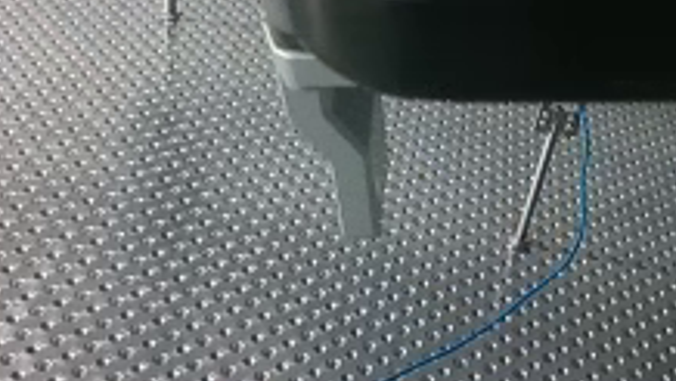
- Next: point (510, 125) or point (593, 314), which is closer to the camera?
- point (593, 314)
- Check whether point (63, 224) lies at a greater depth than point (296, 137). (yes/no)
- no
- what is the distance from camera to point (516, 168) minus the distance to point (525, 289)
Roughly is fine. Spell it out.
- thirteen centimetres
- How far is point (472, 193) from where the picture was taken? Roughly is fine. Spell it out.
- seventy-six centimetres
